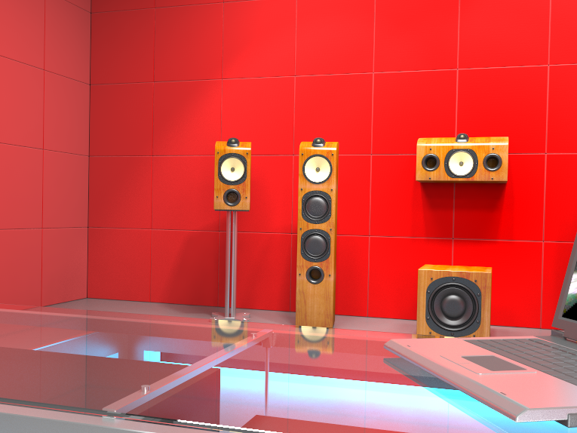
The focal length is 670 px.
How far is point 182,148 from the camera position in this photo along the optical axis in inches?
177

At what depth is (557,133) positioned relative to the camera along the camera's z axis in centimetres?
380

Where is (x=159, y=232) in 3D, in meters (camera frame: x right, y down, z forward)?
(-0.88, 0.11, 4.54)

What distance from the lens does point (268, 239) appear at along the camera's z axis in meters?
4.31

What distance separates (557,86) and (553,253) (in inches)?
37.2

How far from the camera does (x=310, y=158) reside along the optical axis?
3.64m

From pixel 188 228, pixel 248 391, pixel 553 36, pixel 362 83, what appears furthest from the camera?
pixel 188 228

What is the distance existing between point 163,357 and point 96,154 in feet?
13.2

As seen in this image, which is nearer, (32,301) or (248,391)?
(248,391)

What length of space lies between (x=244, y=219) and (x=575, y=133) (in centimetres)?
204

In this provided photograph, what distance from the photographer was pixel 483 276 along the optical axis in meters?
3.33

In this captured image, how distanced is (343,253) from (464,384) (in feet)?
11.3

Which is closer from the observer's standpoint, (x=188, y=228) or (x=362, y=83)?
(x=362, y=83)

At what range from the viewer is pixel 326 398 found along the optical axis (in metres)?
0.70

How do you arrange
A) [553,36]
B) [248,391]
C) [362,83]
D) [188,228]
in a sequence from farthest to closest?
[188,228] → [362,83] → [553,36] → [248,391]

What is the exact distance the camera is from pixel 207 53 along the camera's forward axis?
4433 mm

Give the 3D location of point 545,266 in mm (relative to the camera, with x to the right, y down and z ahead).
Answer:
(1465, 286, 3817)

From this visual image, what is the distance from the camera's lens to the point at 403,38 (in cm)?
405

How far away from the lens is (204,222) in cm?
444

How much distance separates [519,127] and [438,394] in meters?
3.41

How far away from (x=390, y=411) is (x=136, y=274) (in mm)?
4095

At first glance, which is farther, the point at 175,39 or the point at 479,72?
the point at 175,39

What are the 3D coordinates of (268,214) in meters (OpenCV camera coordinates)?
(-0.13, -0.01, 4.31)
